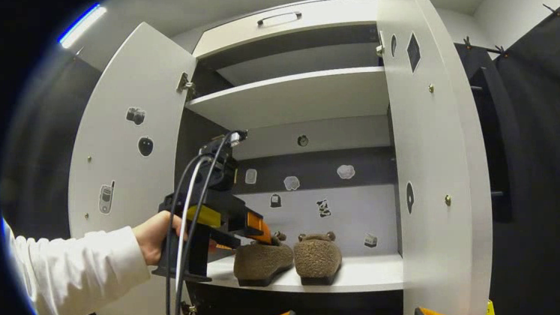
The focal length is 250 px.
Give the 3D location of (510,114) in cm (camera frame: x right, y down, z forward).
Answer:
(97.2, -29.3, 68.5)

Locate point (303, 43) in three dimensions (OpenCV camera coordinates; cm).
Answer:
(3.9, -36.4, 60.9)

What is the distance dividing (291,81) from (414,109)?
34.7 cm

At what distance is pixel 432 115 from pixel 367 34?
50.3 centimetres

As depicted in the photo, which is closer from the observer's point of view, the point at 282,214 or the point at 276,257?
the point at 276,257

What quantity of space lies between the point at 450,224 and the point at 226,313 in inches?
26.82

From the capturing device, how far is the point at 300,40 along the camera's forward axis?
23.50 inches

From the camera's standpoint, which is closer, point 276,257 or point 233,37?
point 276,257

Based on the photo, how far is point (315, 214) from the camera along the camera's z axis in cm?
66.7

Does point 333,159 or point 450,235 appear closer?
point 450,235

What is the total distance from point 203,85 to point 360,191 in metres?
0.588

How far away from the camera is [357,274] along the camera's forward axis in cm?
38.7

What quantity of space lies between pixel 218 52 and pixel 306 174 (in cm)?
49.7

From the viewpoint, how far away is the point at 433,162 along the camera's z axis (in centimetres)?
18.0

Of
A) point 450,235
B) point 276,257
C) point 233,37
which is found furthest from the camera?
point 233,37

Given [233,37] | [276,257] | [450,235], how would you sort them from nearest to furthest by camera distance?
1. [450,235]
2. [276,257]
3. [233,37]

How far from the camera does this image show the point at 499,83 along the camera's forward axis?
0.737 metres

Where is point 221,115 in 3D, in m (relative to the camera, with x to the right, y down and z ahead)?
(-0.177, -0.143, 0.687)

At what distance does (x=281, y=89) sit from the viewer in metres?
0.560

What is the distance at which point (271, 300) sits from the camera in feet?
2.015

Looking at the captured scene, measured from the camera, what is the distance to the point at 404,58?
25.7 cm

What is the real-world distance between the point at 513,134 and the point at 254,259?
3.640 feet

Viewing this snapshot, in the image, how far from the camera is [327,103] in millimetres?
620
